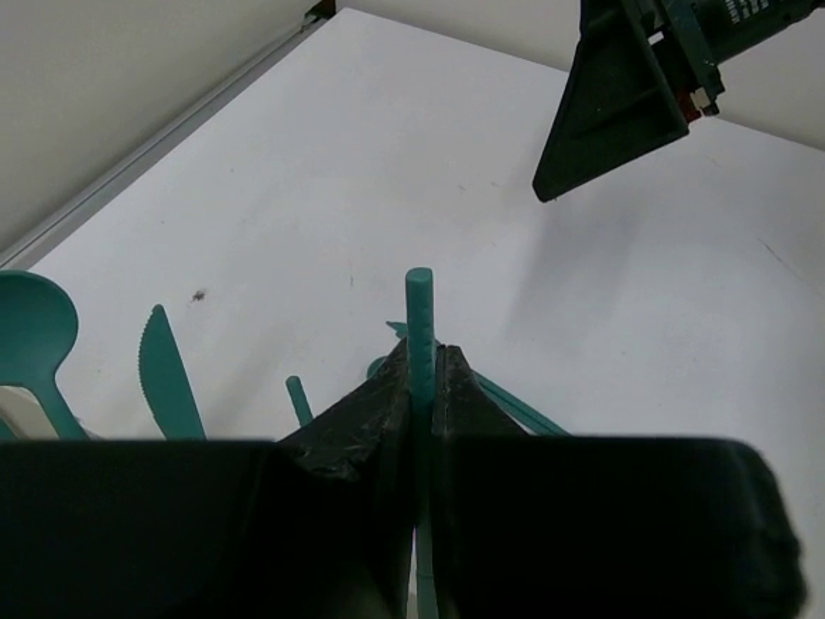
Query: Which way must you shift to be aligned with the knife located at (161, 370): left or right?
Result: Easy: left.
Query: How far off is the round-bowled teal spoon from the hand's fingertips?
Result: The gap is 15.9 cm.
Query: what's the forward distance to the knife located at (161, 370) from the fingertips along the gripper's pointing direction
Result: Roughly 1.5 cm.
